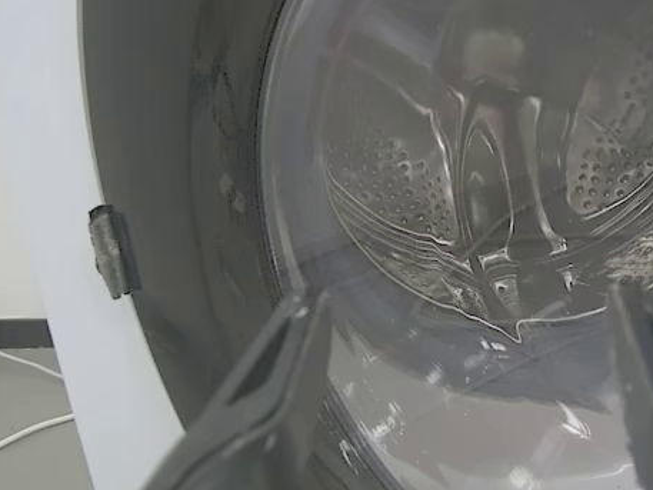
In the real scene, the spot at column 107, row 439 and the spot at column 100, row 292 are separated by 4.5 in, point to point.
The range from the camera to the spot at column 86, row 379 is 18.7 in.
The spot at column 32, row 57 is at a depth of 15.3 in.
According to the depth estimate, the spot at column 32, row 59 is 15.4 in from the camera.
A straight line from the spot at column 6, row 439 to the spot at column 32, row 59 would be 29.8 in long.
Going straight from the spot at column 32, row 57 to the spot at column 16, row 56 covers 0.3 in.
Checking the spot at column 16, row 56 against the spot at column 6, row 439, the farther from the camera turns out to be the spot at column 6, row 439.
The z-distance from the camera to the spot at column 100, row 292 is 17.3 in.
